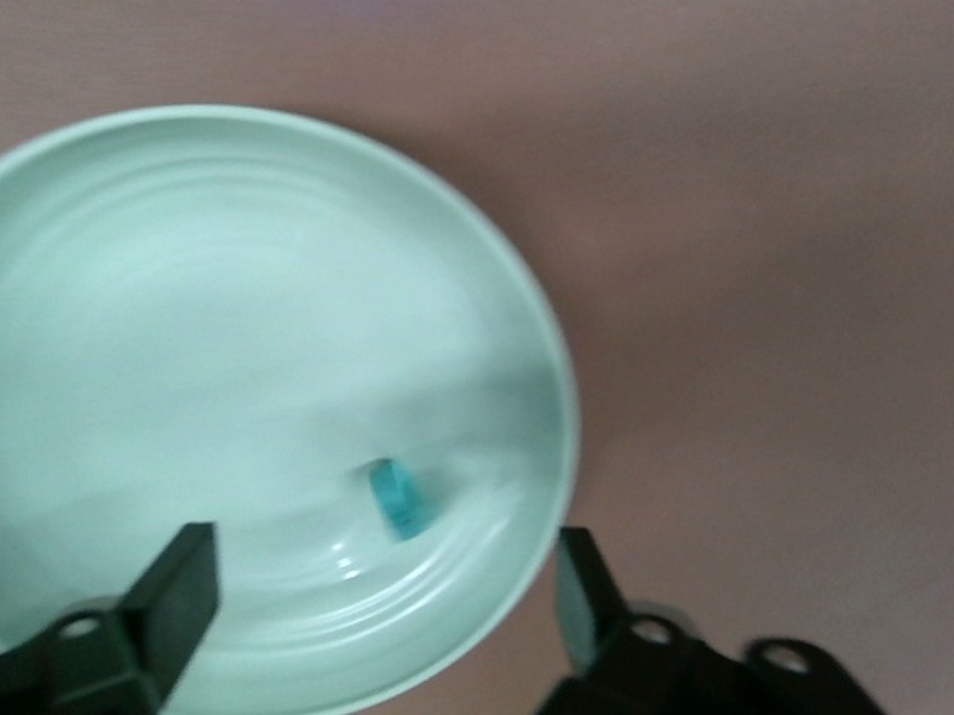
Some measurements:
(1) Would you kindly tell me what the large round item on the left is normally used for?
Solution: Holding or serving food.
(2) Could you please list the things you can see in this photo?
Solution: I can see a pale green dish, a small teal object, a brownish surface and two dark gripper fingers.
(3) Along the line the hand is pointing, how far ahead of the fingertips does the point near column 396, row 499 lie?
Solution: Estimated 49 mm.
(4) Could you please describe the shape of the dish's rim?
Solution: Round, with a smooth curve.
